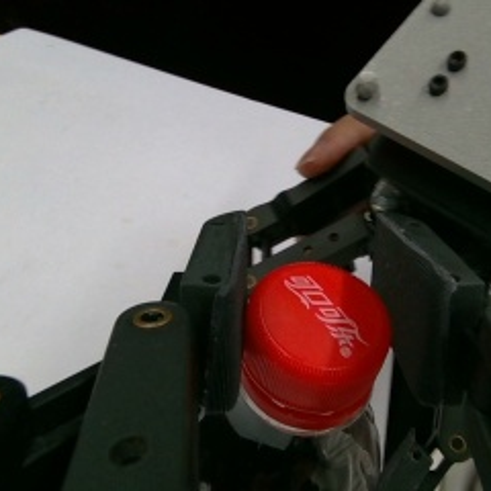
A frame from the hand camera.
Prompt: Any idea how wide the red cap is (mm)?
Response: 28

